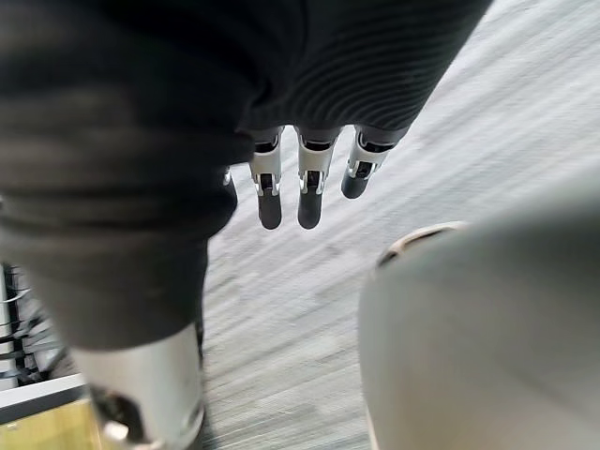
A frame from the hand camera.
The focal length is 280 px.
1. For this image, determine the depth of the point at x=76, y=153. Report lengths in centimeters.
4.1
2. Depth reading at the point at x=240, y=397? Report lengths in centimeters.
69.7
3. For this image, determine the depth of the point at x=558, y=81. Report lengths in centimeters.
47.3
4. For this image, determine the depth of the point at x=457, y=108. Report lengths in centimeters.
54.0
